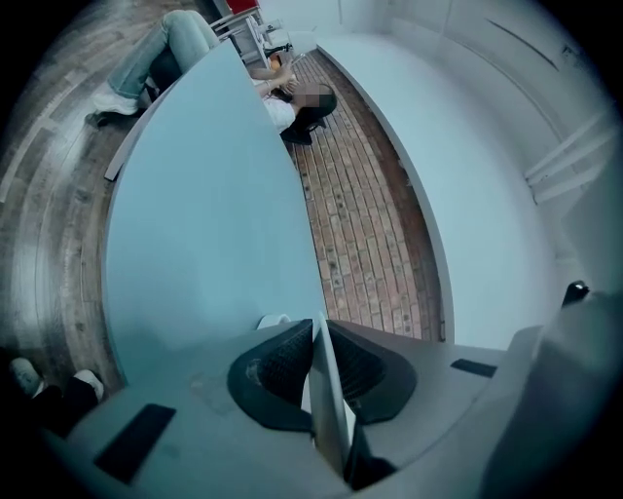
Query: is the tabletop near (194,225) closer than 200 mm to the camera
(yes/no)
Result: Yes.
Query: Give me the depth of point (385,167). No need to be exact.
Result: Approx. 837 mm.
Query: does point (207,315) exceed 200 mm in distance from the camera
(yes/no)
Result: No.
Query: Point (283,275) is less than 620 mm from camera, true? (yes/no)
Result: Yes.
